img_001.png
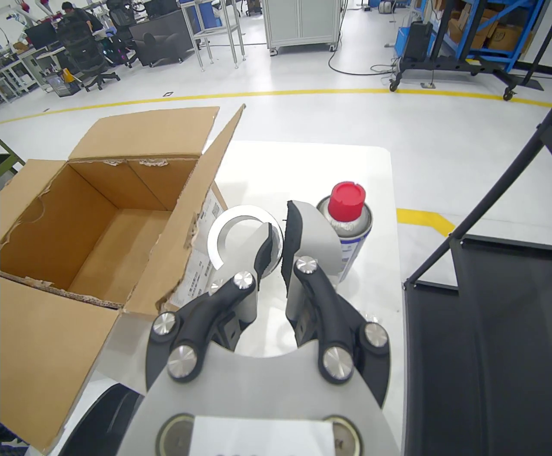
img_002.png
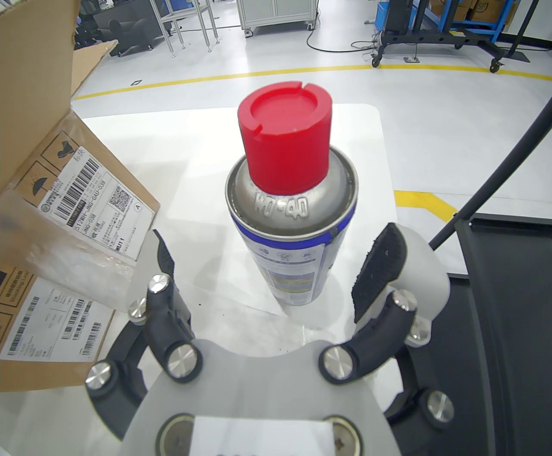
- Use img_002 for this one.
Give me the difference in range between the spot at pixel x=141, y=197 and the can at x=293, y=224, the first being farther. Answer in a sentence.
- The spot at pixel x=141, y=197 is farther from the camera than the can at x=293, y=224 by 7.7 in.
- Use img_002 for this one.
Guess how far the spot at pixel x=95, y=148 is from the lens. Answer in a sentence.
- Along the camera's viewing axis, the spot at pixel x=95, y=148 is 8.1 in out.
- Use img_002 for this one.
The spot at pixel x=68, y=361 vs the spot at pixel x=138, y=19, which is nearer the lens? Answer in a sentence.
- Of the spot at pixel x=68, y=361 and the spot at pixel x=138, y=19, nearest the camera position is the spot at pixel x=68, y=361.
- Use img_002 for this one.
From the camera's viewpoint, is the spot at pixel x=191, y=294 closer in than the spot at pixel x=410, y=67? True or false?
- True.
